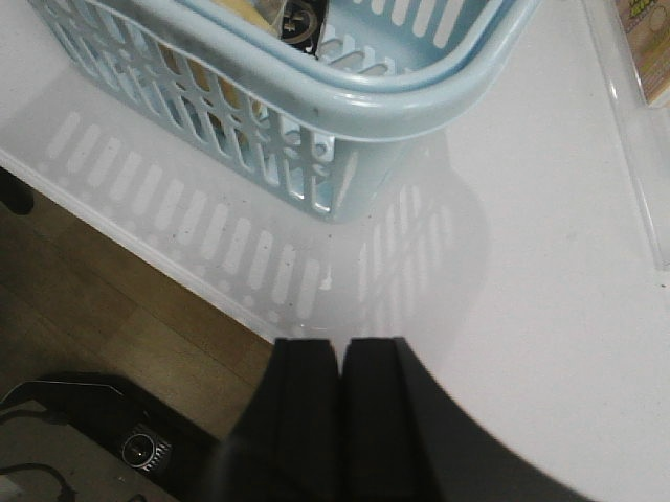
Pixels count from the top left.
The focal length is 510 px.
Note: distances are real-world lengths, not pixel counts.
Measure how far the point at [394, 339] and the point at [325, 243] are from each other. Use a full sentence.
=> The estimated distance from the point at [325, 243] to the point at [394, 339] is 25.5 cm.
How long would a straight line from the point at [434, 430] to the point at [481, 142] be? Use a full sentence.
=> The actual distance between the point at [434, 430] and the point at [481, 142] is close to 36.0 cm.
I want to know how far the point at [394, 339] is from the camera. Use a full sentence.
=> Relative to the camera, the point at [394, 339] sits at a depth of 11.4 cm.
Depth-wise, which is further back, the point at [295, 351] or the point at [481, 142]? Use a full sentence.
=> As for the point at [295, 351] and the point at [481, 142], the farther away is the point at [481, 142].
